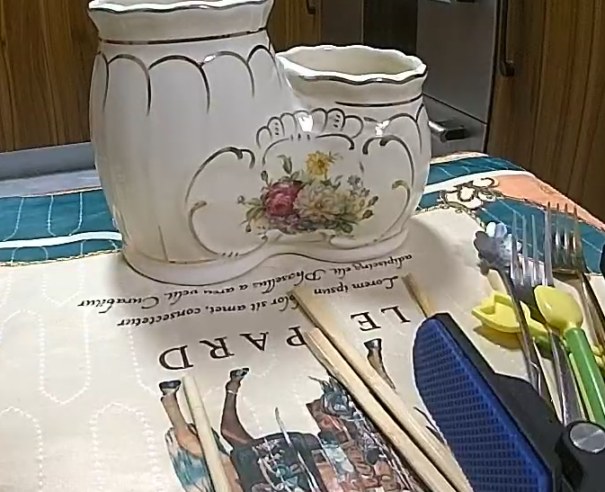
point (324,37) distance to camera: 1204 millimetres
point (343,442) depth: 185 millimetres
camera range to point (192,55): 208 millimetres
